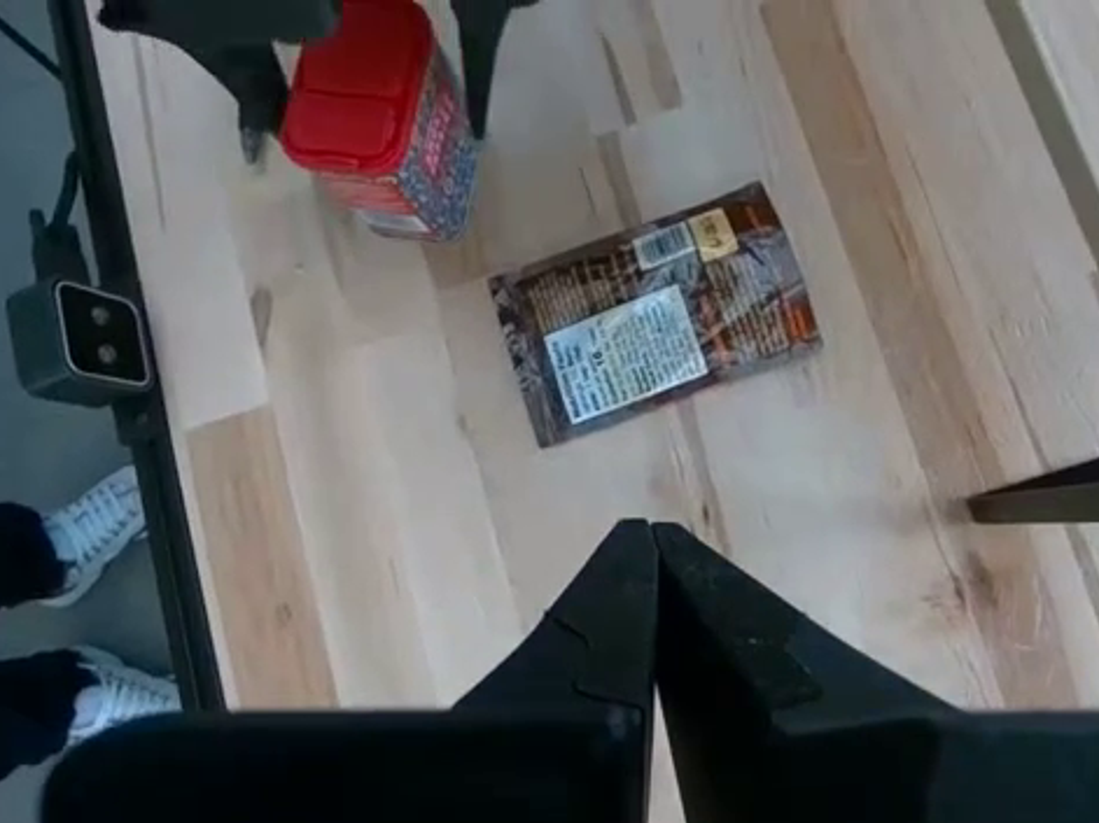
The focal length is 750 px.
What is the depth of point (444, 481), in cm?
33.5
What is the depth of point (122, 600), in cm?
117.4
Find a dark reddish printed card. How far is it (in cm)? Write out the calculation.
Position in the image: (663, 311)
Edges: (513, 365), (796, 263)
Size in pixels = sqrt((796 - 513)^2 + (365 - 263)^2) = 301 px
True size: about 12.7 cm
Depth = focal length * true size / size in pixels = 750 * 12.7 / 301 = 31.6 cm
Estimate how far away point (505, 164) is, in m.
0.348
